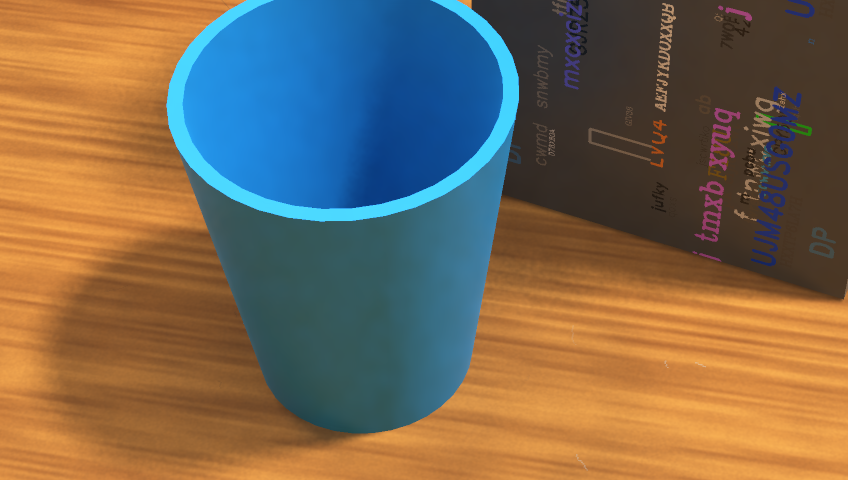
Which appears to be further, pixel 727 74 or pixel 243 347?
pixel 243 347

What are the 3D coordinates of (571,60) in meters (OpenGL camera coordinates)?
(0.031, 0.038, -0.409)

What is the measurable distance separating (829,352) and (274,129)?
0.128 meters

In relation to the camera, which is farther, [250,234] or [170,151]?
[170,151]

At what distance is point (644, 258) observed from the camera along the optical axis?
0.436 metres

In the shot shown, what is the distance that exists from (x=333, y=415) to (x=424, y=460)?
0.021 meters

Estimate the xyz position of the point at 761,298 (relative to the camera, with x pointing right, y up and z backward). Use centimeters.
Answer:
(7.4, -1.3, -42.7)

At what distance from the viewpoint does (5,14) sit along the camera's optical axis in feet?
1.636

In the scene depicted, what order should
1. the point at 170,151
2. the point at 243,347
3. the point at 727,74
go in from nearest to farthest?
the point at 727,74 → the point at 243,347 → the point at 170,151

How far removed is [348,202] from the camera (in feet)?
1.378

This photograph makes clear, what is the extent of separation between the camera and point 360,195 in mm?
419

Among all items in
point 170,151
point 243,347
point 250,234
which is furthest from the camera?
point 170,151

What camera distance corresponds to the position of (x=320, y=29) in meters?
0.390

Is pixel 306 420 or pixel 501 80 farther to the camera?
pixel 306 420

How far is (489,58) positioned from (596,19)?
0.116 feet

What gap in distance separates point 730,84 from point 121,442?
0.481ft

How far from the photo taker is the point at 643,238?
1.443 feet

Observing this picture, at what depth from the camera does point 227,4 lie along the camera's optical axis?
1.635 ft

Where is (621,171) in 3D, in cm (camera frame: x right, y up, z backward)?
(4.3, 1.5, -42.6)

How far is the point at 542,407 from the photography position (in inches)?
16.10

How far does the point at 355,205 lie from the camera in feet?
1.381

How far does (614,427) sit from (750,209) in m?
0.056

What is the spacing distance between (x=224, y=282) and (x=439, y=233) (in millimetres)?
94
